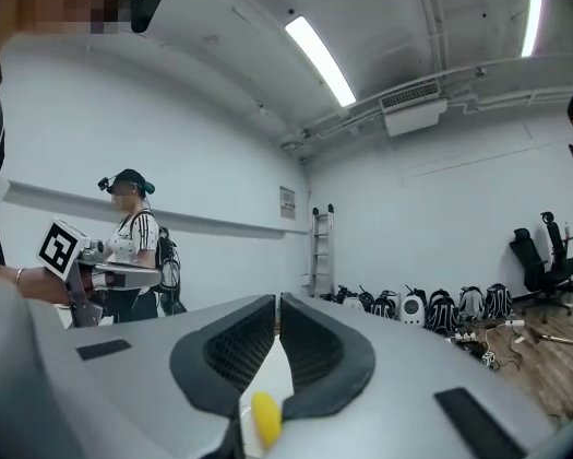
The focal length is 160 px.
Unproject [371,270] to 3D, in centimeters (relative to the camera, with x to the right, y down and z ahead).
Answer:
(141.1, 69.5, 259.7)

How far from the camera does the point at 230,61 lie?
1.431 metres

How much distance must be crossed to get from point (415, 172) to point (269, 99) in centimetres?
261.7

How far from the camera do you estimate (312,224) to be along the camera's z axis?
325.6cm

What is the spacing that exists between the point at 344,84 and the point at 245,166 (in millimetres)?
1655

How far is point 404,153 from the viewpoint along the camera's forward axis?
2351mm

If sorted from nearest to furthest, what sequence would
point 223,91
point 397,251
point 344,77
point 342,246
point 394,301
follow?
1. point 344,77
2. point 223,91
3. point 394,301
4. point 397,251
5. point 342,246

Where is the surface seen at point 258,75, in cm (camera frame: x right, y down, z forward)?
(-36.7, -210.0, 170.4)

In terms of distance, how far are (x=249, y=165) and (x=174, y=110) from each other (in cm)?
123.6

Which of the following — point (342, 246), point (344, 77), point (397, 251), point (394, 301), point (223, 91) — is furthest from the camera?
point (342, 246)

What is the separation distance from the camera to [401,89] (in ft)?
5.116

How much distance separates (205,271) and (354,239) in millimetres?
2381

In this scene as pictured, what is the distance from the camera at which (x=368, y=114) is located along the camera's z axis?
7.236 ft

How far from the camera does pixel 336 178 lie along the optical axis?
10.229 ft

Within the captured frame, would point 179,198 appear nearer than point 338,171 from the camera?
Yes

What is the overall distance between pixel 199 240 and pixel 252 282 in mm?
945

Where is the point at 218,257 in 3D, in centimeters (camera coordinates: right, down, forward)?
(-79.8, 34.1, 187.2)

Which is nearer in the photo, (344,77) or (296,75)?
(344,77)

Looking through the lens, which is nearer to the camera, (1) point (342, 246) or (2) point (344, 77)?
(2) point (344, 77)

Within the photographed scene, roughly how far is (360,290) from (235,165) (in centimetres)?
279.0

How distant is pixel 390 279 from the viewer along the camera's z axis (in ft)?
7.881

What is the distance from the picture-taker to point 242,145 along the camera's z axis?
2192 mm

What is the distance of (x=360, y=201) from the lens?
2.814 m
